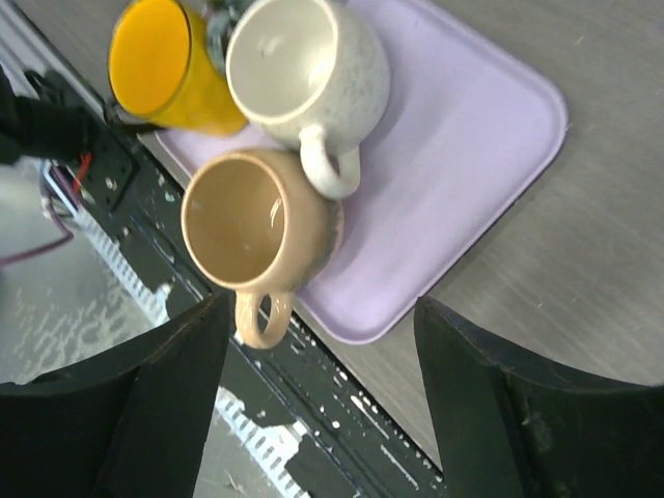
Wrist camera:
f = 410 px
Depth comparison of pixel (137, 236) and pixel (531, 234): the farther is pixel (137, 236).
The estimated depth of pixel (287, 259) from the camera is 24 cm.
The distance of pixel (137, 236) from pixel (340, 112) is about 29 cm.
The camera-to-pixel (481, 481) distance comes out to 9 cm.
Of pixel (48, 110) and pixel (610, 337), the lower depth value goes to pixel (610, 337).
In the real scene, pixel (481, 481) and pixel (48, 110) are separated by 49 cm, point to point.
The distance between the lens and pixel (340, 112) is 24 cm.
